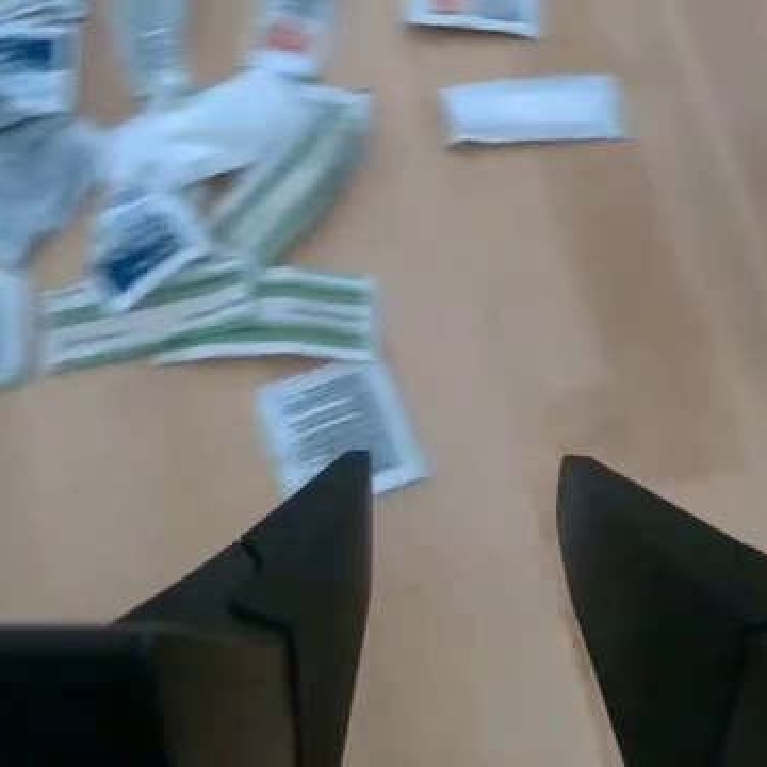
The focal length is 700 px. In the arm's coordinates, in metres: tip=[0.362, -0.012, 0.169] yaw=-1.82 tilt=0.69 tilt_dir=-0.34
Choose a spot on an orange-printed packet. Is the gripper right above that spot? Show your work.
Orange-printed packet: at (290, 43)
Where the gripper would land: (397, 571)
Gap right in the image: about -0.052 m
Gap up in the image: about 0.225 m
Image right, in the arm's axes = (cos(yaw), sin(yaw)) = (cos(-1.82), sin(-1.82)) = (-0.247, -0.969)
Image up, in the arm's axes = (-sin(yaw), cos(yaw)) = (0.969, -0.247)
Move = gap right * image right + gap up * image up = -0.052 * (-0.247, -0.969) + 0.225 * (0.969, -0.247) = (0.231, -0.005) m
New position = tip + move = (0.362, -0.012) + (0.231, -0.005) = (0.593, -0.017) m
Length of the move = sqrt(0.231^2 + (-0.005)^2) = 0.231 m
Lined up (within 0.02 m)? 0.231 >= 0.02, so no
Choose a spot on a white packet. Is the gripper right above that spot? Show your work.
White packet: at (561, 107)
Where the gripper would land: (397, 571)
Gap right in the image: about 0.072 m
Gap up in the image: about 0.204 m
Image right, in the arm's axes = (cos(yaw), sin(yaw)) = (cos(-1.82), sin(-1.82)) = (-0.247, -0.969)
Image up, in the arm's axes = (-sin(yaw), cos(yaw)) = (0.969, -0.247)
Move = gap right * image right + gap up * image up = 0.072 * (-0.247, -0.969) + 0.204 * (0.969, -0.247) = (0.180, -0.120) m
New position = tip + move = (0.362, -0.012) + (0.180, -0.120) = (0.542, -0.132) m
Length of the move = sqrt(0.180^2 + (-0.120)^2) = 0.216 m
Lined up (within 0.02 m)? 0.216 >= 0.02, so no
